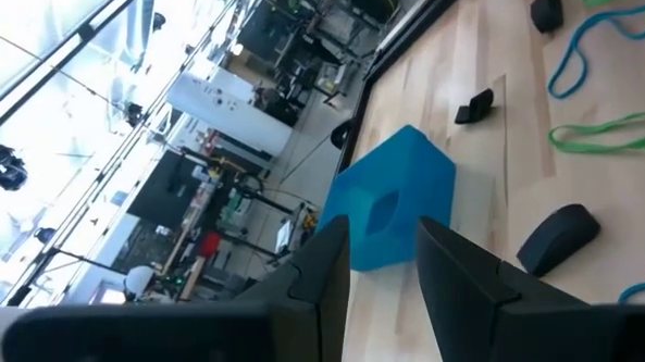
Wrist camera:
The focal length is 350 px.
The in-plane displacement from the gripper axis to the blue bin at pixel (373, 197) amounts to 2.0 centimetres right and 15.4 centimetres down.
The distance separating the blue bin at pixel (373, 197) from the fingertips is 39.6 centimetres.
